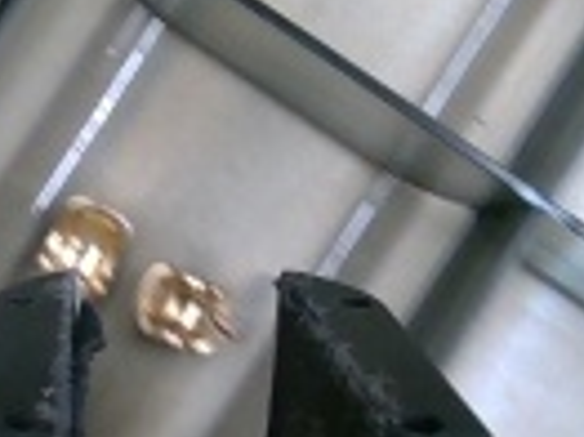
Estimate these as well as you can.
Give the depth of the spot at (559, 358) relative to the camera. Reply in plain English.
The camera is 14.9 cm from the spot at (559, 358).
Tell me the distance between the spot at (318, 243) and the spot at (33, 234). Reply in plain English.
Just about 4.0 cm.
Distance of the spot at (318, 243) from the lens? Reply in plain English.
The camera is 14.0 cm from the spot at (318, 243).
The spot at (234, 265) is less than 8 cm from camera, true? True or false?
false
Check: the spot at (198, 202) nearer than 8 cm to camera? True or false?
false
I'd like the distance from the camera to the spot at (296, 109). Reply in plain English.
That's 14.0 cm.
I'd like the distance from the camera to the spot at (403, 198). Reply in plain English.
Its depth is about 14.3 cm.
